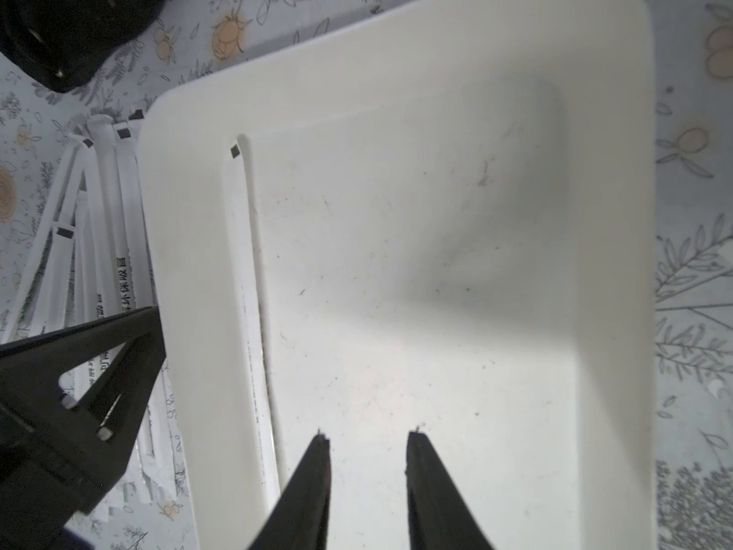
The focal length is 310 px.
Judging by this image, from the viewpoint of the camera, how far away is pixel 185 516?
0.717ft

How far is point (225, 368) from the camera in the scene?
0.166 m

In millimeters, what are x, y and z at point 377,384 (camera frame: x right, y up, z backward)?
(6, -50, -152)

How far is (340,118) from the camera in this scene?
0.467ft

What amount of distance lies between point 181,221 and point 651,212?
200 mm

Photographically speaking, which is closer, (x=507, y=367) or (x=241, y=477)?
(x=507, y=367)

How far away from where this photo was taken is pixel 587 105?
4.58 inches

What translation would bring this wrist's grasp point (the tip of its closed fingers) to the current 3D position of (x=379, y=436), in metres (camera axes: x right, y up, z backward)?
(0.005, -0.025, -0.060)

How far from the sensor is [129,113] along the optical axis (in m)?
0.191

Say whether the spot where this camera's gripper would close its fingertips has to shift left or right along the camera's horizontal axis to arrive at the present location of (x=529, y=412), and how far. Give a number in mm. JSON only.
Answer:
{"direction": "right", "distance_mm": 69}

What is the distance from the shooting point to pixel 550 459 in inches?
5.23

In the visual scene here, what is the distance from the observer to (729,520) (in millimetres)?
118

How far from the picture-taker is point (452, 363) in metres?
0.140

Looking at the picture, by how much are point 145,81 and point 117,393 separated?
16.5 centimetres

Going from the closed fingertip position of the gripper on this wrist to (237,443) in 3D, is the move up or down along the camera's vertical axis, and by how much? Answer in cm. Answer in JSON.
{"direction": "down", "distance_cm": 3.6}

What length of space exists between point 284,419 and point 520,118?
176mm

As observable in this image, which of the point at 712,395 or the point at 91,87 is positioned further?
the point at 91,87

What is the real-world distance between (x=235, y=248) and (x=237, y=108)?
65 millimetres

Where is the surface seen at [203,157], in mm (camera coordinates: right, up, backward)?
(-83, 56, -159)

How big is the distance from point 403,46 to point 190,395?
0.174 m

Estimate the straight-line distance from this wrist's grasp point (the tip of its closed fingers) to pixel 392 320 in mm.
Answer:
61

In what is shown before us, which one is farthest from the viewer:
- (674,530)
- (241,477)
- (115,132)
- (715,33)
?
(115,132)

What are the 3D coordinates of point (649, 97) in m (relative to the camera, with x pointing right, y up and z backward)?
(0.103, 0.060, -0.111)

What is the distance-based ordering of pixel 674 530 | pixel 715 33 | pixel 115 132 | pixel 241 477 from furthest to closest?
pixel 115 132
pixel 241 477
pixel 674 530
pixel 715 33

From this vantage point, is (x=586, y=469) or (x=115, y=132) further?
(x=115, y=132)

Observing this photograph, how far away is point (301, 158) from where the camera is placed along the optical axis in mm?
150

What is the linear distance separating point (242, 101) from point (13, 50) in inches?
6.05
